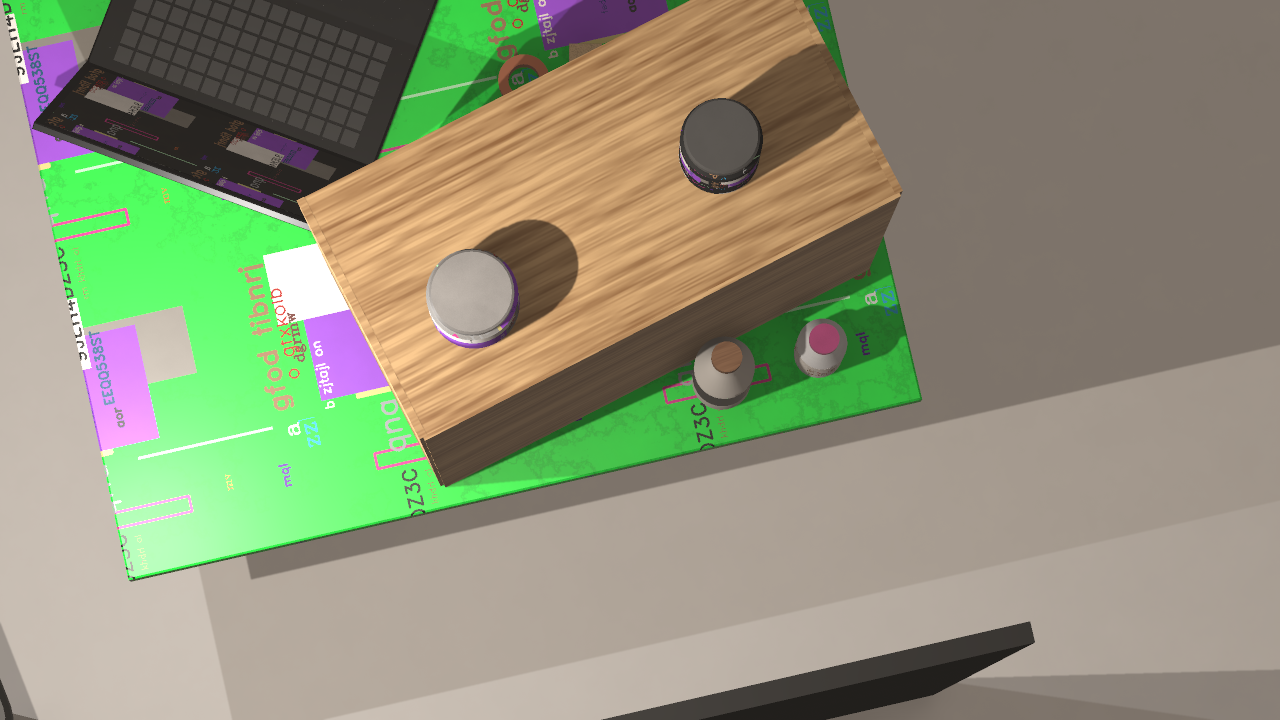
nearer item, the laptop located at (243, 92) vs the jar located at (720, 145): the jar
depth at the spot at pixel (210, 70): 4.9 m
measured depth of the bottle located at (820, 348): 4.7 m
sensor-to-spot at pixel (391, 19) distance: 4.9 m
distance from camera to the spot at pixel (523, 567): 5.8 m
